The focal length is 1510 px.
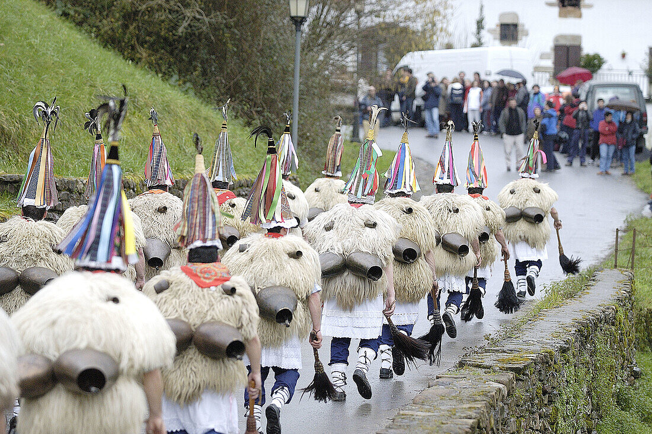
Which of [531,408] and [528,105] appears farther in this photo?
[528,105]

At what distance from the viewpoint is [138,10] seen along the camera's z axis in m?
33.1

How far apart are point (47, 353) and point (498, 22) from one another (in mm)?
71541

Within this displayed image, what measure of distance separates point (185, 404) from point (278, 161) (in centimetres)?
313

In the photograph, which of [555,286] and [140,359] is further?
[555,286]

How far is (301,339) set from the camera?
11.0m

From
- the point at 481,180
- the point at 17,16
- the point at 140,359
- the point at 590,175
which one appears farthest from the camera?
the point at 590,175

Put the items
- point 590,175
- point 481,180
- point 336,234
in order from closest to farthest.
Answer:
point 336,234
point 481,180
point 590,175

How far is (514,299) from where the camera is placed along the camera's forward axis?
1923cm

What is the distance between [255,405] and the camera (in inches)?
416

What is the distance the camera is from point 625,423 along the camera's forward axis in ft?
53.8

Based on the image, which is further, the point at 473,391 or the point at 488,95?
the point at 488,95

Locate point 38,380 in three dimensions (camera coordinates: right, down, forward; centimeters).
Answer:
(-125, 71, 659)

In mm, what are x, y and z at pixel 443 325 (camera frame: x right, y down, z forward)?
(1276, 1174, 16391)

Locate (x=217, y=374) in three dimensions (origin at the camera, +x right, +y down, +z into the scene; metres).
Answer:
(-0.61, 0.89, 8.54)

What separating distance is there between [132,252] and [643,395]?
37.8 ft

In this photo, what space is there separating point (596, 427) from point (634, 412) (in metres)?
1.71

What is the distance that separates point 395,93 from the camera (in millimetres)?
49062

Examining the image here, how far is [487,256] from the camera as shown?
733 inches

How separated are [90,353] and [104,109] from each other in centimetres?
247

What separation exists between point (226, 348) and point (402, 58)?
4041 centimetres

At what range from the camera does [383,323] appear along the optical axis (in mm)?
14227

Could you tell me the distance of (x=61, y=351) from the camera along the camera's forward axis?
6.71 metres
